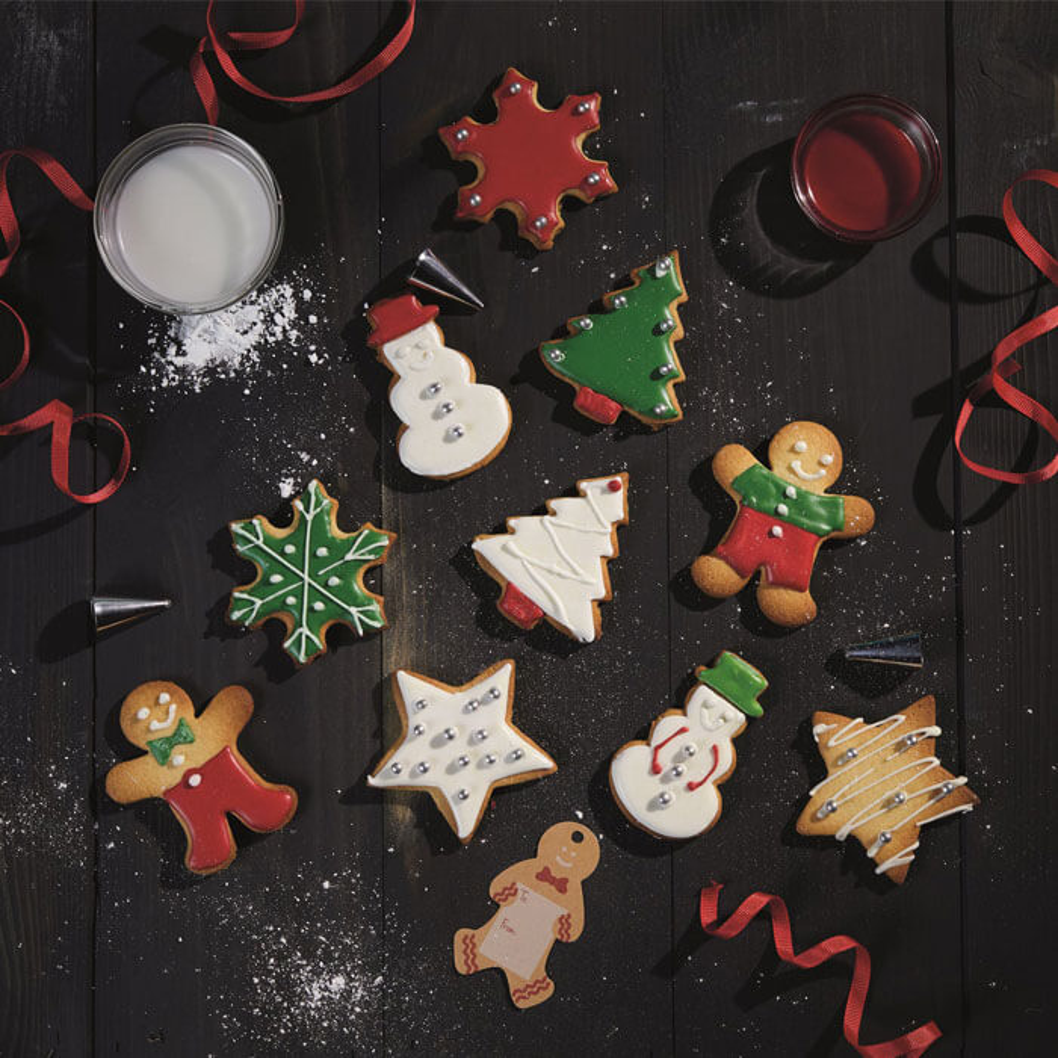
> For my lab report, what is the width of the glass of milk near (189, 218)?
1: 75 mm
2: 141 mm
1
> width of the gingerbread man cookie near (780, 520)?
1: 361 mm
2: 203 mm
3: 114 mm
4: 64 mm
4
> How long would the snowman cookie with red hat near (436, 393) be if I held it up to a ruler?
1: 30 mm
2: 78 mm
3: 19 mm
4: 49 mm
2
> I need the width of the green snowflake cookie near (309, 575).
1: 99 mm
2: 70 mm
2
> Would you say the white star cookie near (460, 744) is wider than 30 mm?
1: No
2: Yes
2
